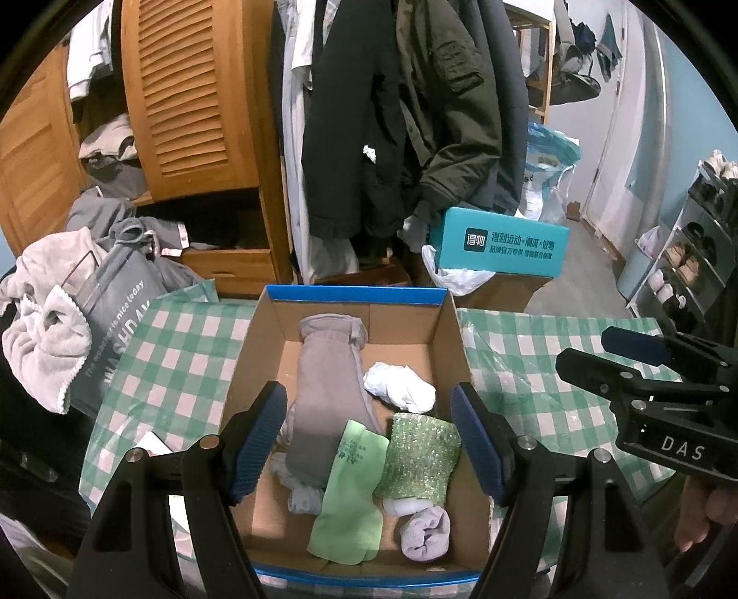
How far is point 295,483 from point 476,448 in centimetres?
23.0

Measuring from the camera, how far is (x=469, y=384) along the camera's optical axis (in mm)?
110

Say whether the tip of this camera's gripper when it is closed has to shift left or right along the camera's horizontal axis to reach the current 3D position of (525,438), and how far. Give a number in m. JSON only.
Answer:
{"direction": "right", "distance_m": 0.050}

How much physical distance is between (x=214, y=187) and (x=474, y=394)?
78.1 centimetres

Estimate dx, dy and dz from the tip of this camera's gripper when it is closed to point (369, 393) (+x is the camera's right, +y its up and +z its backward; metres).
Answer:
(0.003, -0.070, -0.217)

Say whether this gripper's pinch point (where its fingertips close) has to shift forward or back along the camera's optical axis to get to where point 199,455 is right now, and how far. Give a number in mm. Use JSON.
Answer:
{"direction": "back", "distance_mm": 65}

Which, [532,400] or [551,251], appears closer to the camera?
[532,400]

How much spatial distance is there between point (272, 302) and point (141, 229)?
1.183ft

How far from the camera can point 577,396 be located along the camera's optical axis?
0.350 m

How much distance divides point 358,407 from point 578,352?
0.788 feet

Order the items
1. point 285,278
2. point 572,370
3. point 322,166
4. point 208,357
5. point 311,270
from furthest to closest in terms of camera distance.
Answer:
point 285,278, point 311,270, point 322,166, point 208,357, point 572,370

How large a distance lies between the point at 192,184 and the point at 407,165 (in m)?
0.578

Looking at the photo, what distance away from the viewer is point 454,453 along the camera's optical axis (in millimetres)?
254

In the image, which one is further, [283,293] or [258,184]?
[258,184]

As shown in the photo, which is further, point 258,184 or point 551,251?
point 258,184

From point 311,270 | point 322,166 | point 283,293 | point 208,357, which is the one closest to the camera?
point 283,293

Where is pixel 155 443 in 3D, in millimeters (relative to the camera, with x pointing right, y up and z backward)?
(-295, -185, -279)

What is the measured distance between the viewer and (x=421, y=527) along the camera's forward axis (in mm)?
207

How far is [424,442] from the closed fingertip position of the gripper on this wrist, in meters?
0.177

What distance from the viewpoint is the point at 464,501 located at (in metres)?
0.211

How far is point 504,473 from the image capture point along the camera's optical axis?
2.49 inches

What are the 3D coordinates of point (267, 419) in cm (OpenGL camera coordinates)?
(-3.7, -4.0, -9.4)

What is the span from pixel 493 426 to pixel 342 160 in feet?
1.851

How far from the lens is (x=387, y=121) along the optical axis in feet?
1.589

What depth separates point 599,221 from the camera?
1370mm

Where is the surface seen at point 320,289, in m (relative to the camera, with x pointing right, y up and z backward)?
(-0.056, 0.025, -0.332)

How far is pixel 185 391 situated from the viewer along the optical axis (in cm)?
34.9
